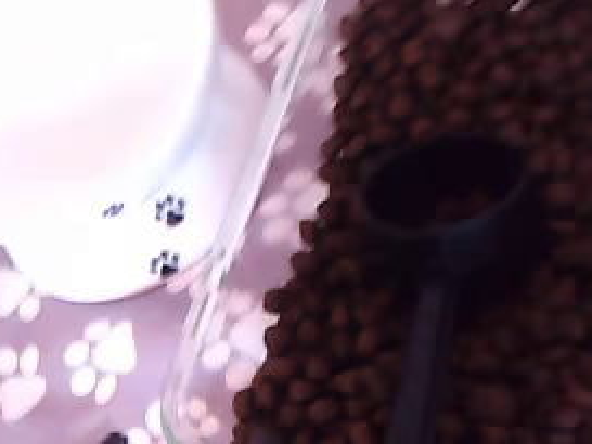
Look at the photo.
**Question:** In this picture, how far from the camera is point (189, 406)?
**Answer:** Roughly 12.7 in from the viewpoint.

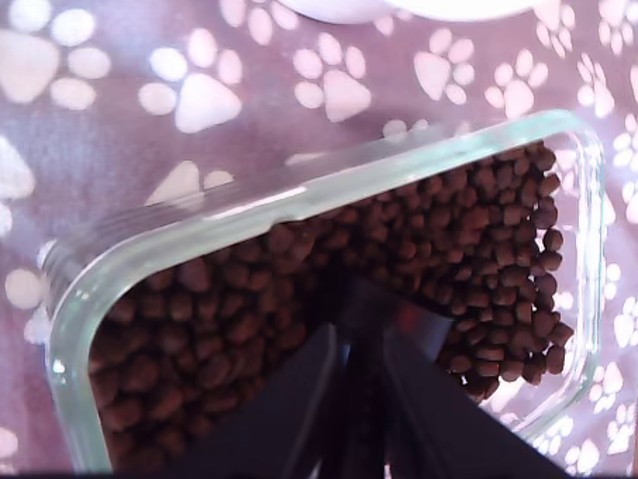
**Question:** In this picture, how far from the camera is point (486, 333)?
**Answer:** Roughly 9.6 in from the viewpoint.

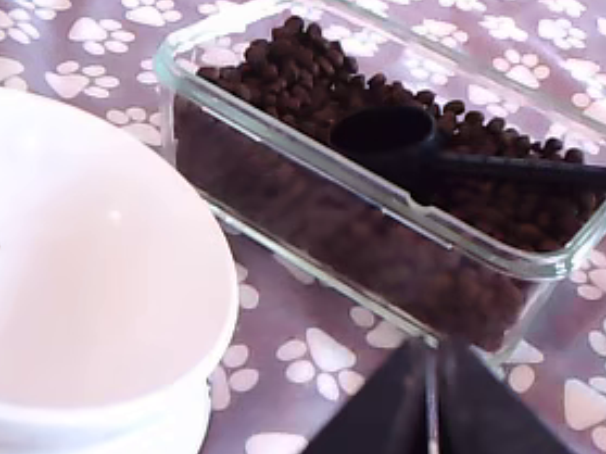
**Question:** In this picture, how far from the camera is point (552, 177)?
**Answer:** Roughly 14.7 in from the viewpoint.

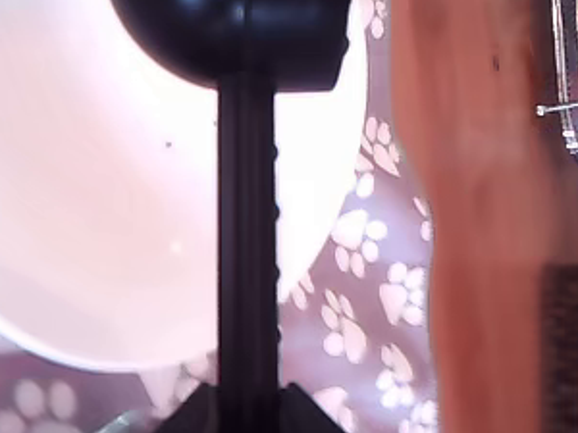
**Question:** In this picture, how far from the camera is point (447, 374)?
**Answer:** Roughly 17.9 in from the viewpoint.

